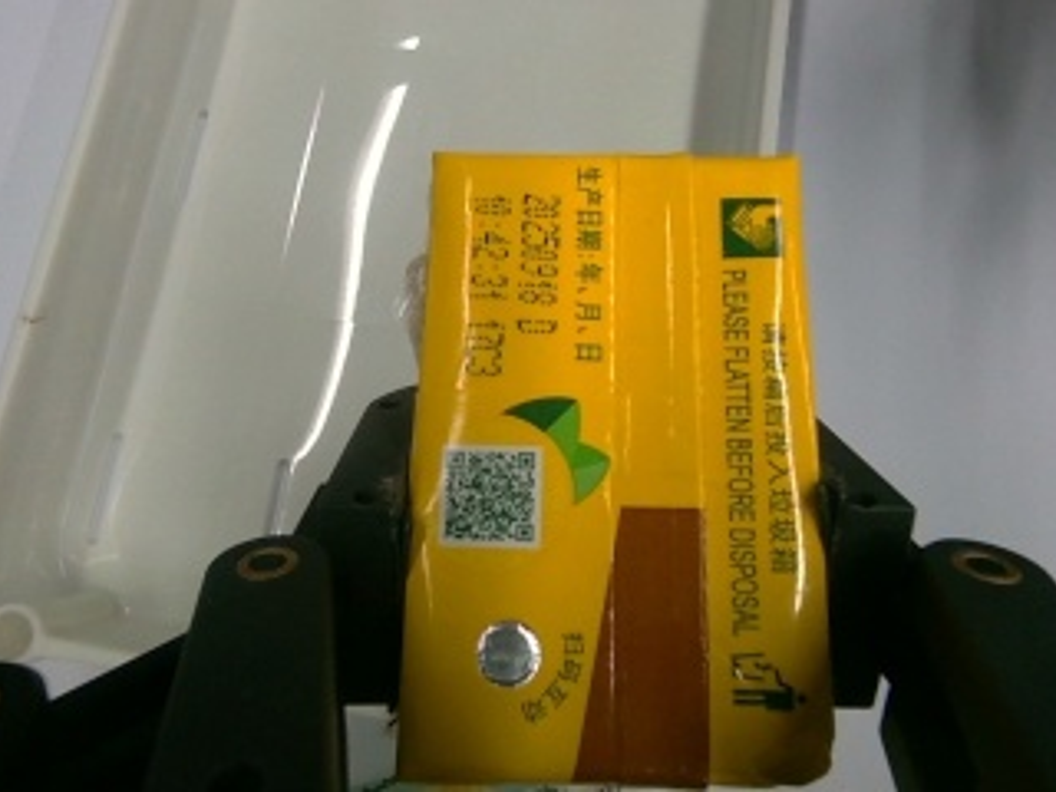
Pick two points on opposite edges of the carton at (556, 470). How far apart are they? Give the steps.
Actual size: about 4.4 cm
Opposite edges: (410, 470), (820, 470)
Apparent size = 820 - 410 = 410 px
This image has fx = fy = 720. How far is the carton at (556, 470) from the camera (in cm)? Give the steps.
Depth = focal length * actual size / apparent size = 720 * 4.4 / 410 = 7.7 cm
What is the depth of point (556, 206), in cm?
8.1
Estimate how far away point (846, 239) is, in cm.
23.8
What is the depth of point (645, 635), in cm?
7.2
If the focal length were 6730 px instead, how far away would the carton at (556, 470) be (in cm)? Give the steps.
Depth = focal length * actual size / apparent size = 6730 * 4.4 / 410 = 72.2 cm
